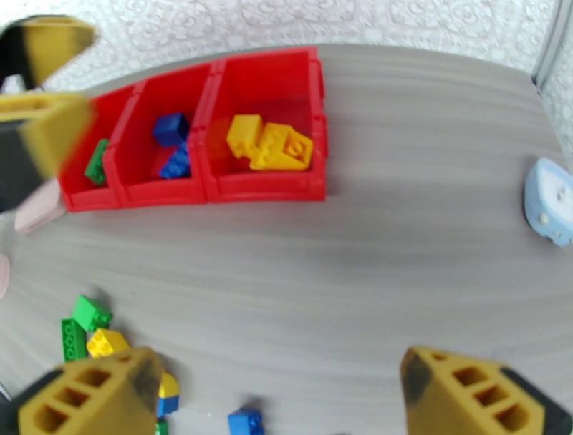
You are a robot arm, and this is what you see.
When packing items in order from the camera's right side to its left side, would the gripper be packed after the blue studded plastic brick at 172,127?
no

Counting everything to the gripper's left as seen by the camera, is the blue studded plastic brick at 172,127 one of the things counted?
yes

